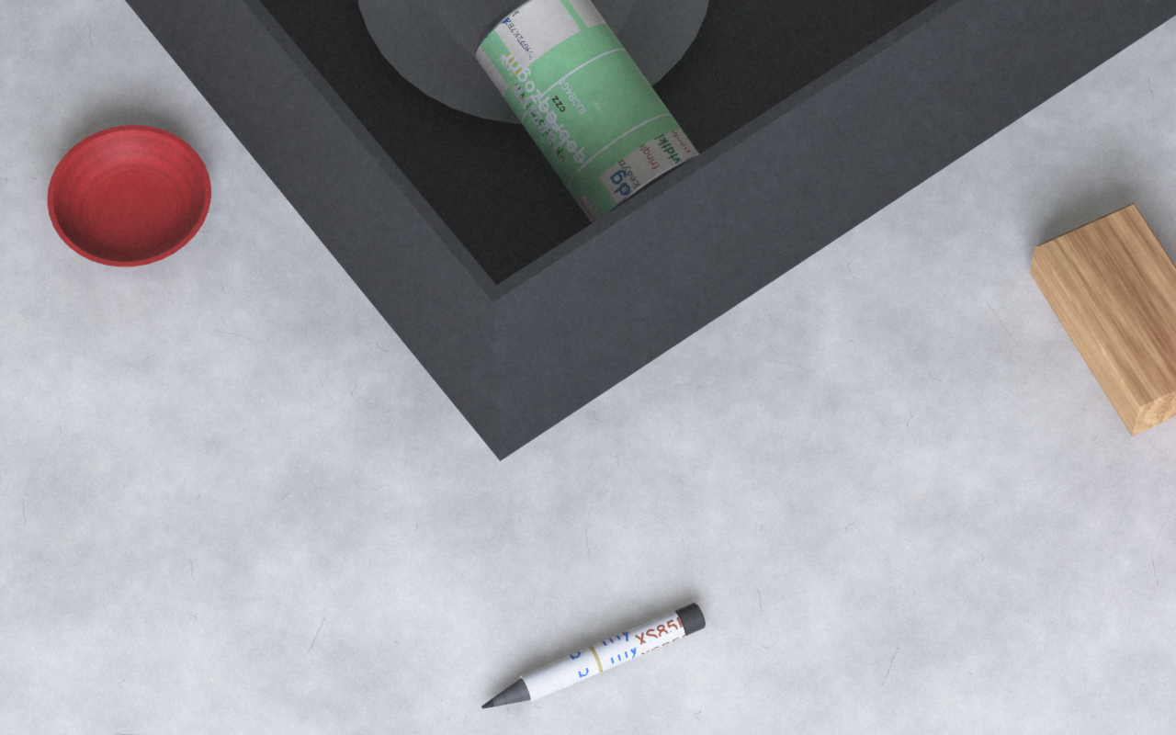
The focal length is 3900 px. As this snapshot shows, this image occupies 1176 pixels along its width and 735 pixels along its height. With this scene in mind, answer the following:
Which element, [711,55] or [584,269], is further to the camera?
[711,55]

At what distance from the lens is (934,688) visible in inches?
76.01

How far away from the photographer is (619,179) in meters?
1.985

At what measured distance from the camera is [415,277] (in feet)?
6.328

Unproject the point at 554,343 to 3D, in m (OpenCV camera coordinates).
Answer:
(-0.016, -0.012, 1.919)

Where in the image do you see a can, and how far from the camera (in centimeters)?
[582,101], 199.1 centimeters

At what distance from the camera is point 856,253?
204.5 centimetres

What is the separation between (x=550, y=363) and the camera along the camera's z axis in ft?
6.347

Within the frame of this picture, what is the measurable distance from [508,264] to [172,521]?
8.82 inches

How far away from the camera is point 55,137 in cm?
207.7

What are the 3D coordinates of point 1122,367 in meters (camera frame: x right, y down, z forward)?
(0.271, 0.000, 1.979)

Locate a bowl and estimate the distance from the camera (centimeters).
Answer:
[129, 196], 205.5 centimeters

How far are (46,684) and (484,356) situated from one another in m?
0.273

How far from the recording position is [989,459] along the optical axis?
1.989 metres

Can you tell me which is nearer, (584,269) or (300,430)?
(584,269)

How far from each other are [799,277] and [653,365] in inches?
3.65

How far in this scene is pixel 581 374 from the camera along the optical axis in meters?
1.969

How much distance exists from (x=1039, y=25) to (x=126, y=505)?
52.8cm
